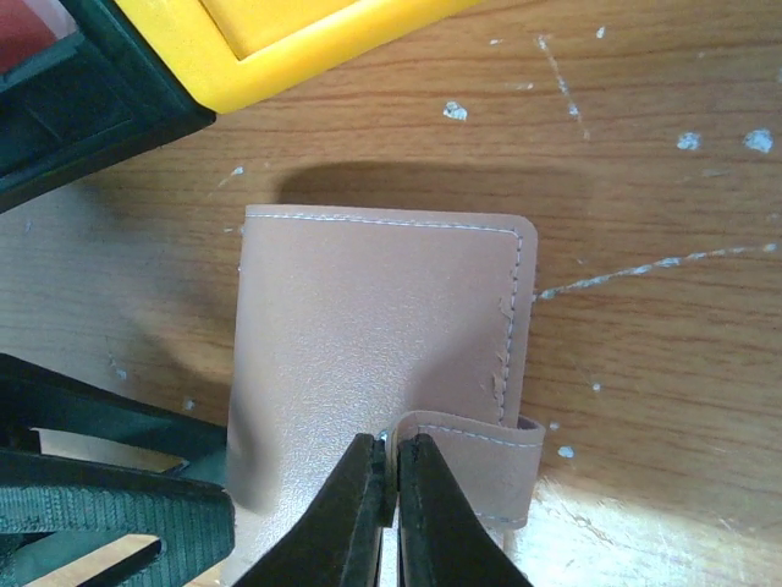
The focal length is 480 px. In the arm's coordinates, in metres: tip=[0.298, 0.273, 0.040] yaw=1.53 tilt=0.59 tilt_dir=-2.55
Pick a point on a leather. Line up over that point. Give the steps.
Leather: pixel (384, 318)
Going straight down, the gripper lands at: (441, 415)
Gap right in the picture ≈ -0.006 m
Gap up in the picture ≈ 0.026 m
Picture right, in the arm's axes = (cos(yaw), sin(yaw)) = (cos(1.53), sin(1.53)) = (0.041, 0.999)
Picture up, in the arm's axes = (-sin(yaw), cos(yaw)) = (-0.999, 0.041)
Move = gap right × picture right + gap up × picture up = -0.006 × (0.041, 0.999) + 0.026 × (-0.999, 0.041) = (-0.026, -0.005) m
Target = tip + move = (0.298, 0.273) + (-0.026, -0.005) = (0.272, 0.268) m
Length of the move = √((-0.026)² + (-0.005)²) = 0.026 m
Lined up to begin with (within 0.02 m)? 0.026 ≥ 0.02, so no
